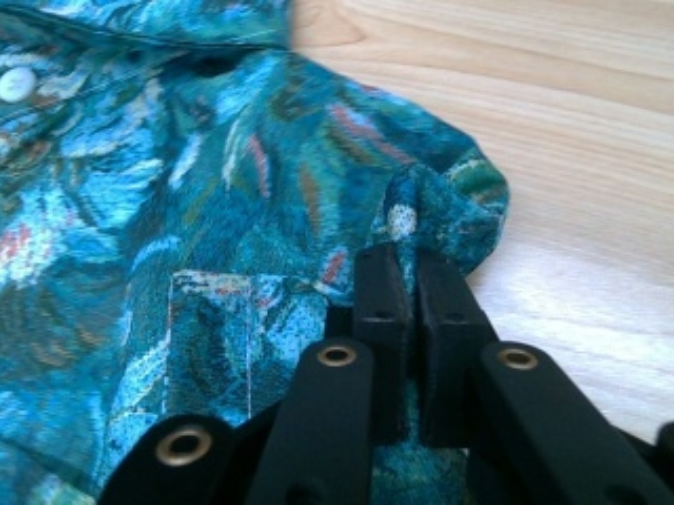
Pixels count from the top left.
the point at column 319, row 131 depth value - 12 cm.
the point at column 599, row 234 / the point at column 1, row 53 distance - 19 cm.
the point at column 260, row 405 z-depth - 9 cm.
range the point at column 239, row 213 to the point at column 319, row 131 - 3 cm.
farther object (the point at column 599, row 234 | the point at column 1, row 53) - The point at column 1, row 53.
